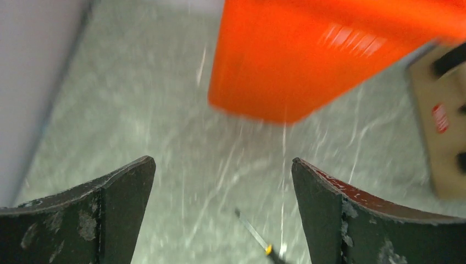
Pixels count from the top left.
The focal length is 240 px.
measured fingertip distance to the bin at (307, 61) ... 25 cm
